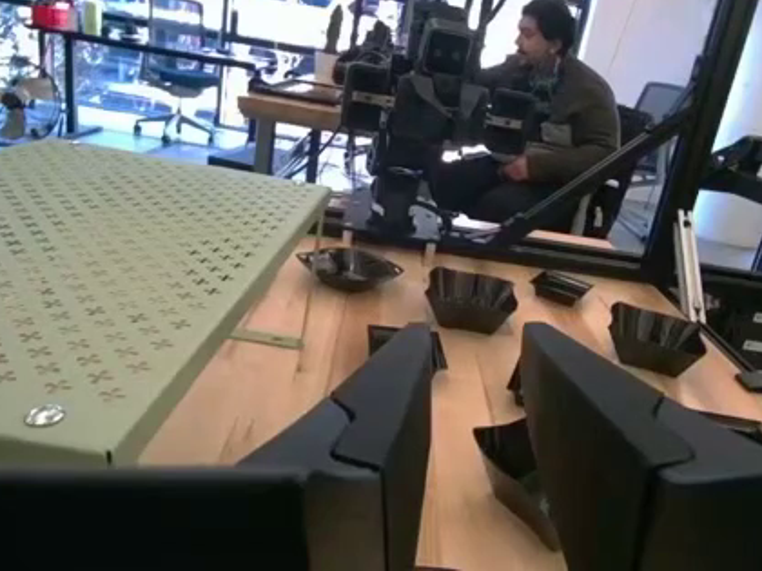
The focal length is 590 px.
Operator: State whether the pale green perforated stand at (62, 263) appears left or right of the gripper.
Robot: Left.
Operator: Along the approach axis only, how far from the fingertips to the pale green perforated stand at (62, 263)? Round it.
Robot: 13 cm.
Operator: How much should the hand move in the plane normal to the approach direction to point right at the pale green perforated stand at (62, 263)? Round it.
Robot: Left by 16 cm, down by 3 cm.
